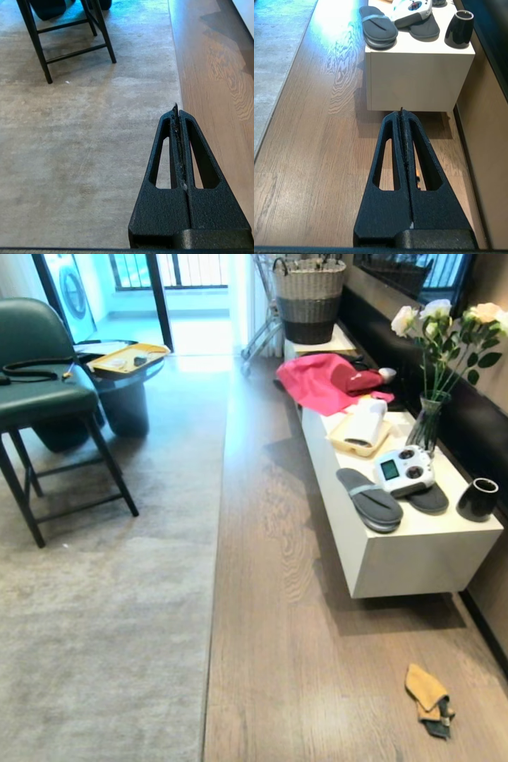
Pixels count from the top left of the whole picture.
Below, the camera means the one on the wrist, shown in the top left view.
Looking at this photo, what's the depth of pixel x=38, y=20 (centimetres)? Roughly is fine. 184
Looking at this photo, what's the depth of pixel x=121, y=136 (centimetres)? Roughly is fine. 109
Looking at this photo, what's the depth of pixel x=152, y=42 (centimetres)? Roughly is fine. 156
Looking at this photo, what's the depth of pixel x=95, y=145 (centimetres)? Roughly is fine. 108
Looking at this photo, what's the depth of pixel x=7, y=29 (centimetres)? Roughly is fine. 184
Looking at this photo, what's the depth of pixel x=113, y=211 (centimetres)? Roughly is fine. 88
